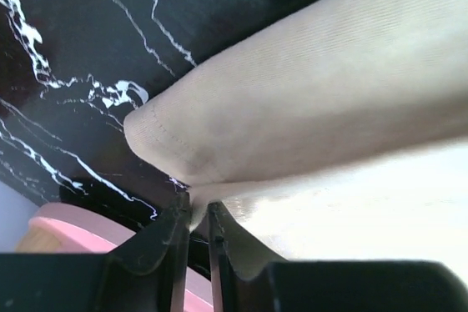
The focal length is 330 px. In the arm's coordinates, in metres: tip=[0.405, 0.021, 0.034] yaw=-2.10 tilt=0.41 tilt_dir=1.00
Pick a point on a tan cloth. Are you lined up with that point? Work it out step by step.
Tan cloth: pixel (357, 77)
Going straight down, the gripper lands at: (209, 179)
Offset right in the image ≈ 0.045 m
Offset up in the image ≈ 0.070 m
Image right, in the arm's axes = (cos(yaw), sin(yaw)) = (cos(-2.10), sin(-2.10)) = (-0.505, -0.863)
Image up, in the arm's axes = (-sin(yaw), cos(yaw)) = (0.863, -0.505)
Move = offset right × image right + offset up × image up = 0.045 × (-0.505, -0.863) + 0.070 × (0.863, -0.505) = (0.038, -0.074) m
New position = tip + move = (0.405, 0.021) + (0.038, -0.074) = (0.443, -0.053) m
Length of the move = √(0.038² + (-0.074)²) = 0.083 m
Lined up (within 0.02 m)? 0.083 ≥ 0.02, so no
